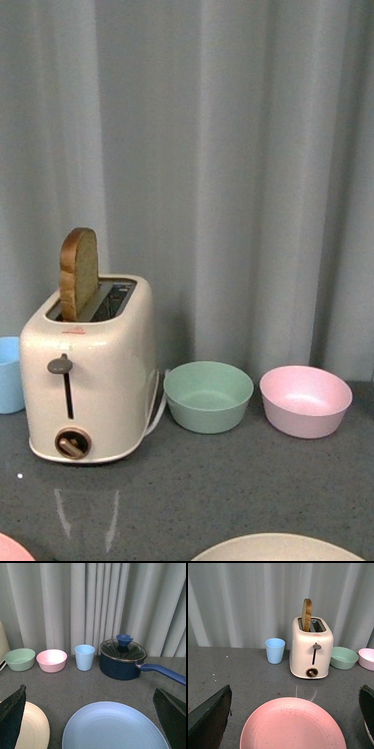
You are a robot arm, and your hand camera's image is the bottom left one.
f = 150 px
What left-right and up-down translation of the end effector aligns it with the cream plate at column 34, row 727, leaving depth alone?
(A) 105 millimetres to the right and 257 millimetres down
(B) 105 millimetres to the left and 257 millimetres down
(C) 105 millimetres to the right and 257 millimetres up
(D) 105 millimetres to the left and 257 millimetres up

B

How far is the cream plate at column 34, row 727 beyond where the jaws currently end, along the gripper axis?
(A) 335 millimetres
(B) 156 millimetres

B

